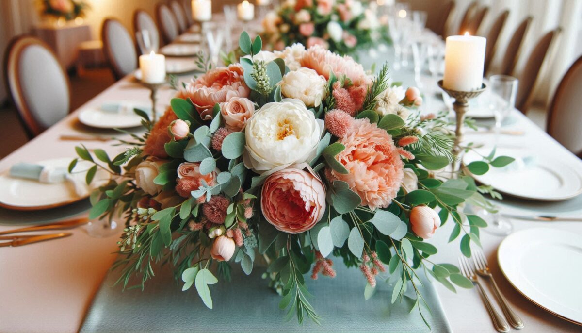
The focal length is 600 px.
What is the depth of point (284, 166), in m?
0.800
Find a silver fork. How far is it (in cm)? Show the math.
Position in the image: (500, 296)
Edges: (474, 250), (519, 329)
Span in pixels = sqrt((519 - 474)^2 + (329 - 250)^2) = 91 px
Real span: about 14.1 cm
Distance from the camera = focal length * real span / span in pixels = 600 * 14.1 / 91 = 93.0 cm
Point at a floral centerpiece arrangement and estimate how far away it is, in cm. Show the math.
Position in the image: (290, 179)
Edges: (70, 169), (506, 162)
Span in pixels = sqrt((506 - 70)^2 + (169 - 162)^2) = 436 px
Real span: about 61.1 cm
Distance from the camera = focal length * real span / span in pixels = 600 * 61.1 / 436 = 84.1 cm
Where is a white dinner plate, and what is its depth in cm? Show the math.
Position in the image: (112, 116)
Edges: (78, 118), (151, 114)
Span in pixels = sqrt((151 - 78)^2 + (118 - 114)^2) = 73 px
Real span: about 18.9 cm
Distance from the camera = focal length * real span / span in pixels = 600 * 18.9 / 73 = 155.3 cm
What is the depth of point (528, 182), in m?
1.191
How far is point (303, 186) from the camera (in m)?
0.790
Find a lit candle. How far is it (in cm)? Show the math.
Position in the image: (463, 63)
Edges: (460, 91), (468, 33)
Span in pixels = sqrt((468 - 460)^2 + (91 - 33)^2) = 59 px
Real span: about 10.0 cm
Distance from the camera = focal length * real span / span in pixels = 600 * 10.0 / 59 = 101.7 cm
